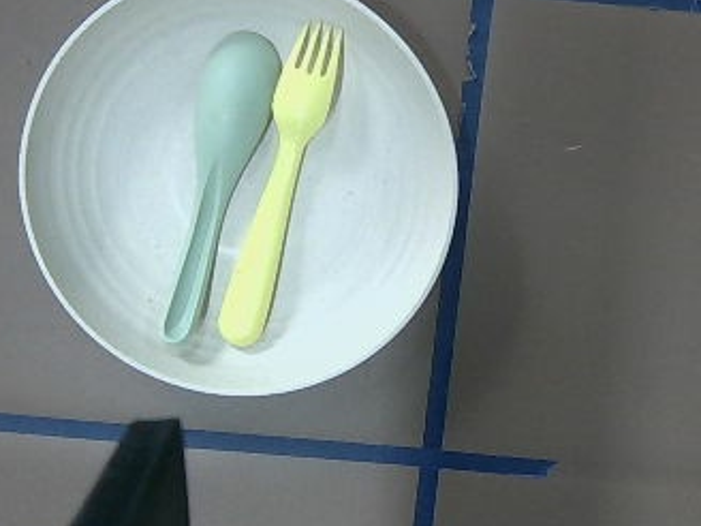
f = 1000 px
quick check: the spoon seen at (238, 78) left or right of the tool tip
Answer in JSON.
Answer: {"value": "left"}
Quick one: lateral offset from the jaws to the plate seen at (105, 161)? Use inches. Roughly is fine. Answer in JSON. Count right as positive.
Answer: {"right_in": -6}
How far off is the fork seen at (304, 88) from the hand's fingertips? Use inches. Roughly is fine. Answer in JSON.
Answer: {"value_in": 12}
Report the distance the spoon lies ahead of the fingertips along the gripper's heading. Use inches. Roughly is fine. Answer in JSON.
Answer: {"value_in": 12}
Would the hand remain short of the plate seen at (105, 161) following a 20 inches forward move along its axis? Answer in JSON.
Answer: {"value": false}
